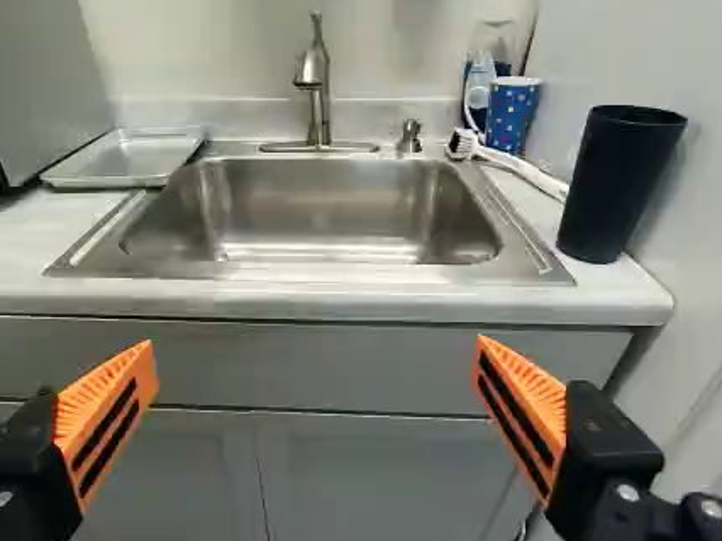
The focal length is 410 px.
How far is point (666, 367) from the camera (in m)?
0.444
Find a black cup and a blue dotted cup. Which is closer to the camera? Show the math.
Black cup: at (619, 182), depth ≈ 43.8 cm
Blue dotted cup: at (510, 116), depth ≈ 76.4 cm
Depths: 43.8 < 76.4
Closer: black cup
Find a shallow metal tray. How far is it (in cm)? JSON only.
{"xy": [127, 156], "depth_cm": 85.4}
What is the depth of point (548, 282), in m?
0.463
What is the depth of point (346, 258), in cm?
88.7
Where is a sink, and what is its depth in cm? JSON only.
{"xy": [314, 211], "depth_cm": 90.1}
